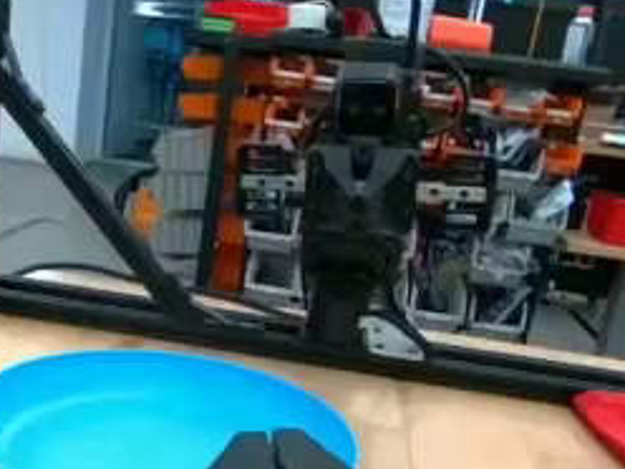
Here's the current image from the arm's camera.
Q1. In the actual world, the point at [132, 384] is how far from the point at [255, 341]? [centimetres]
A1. 18 cm

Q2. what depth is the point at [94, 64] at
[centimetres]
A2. 511 cm

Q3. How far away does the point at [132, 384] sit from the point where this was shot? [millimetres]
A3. 586 mm

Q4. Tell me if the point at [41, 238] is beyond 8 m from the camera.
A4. no

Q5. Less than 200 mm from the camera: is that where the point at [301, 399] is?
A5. no

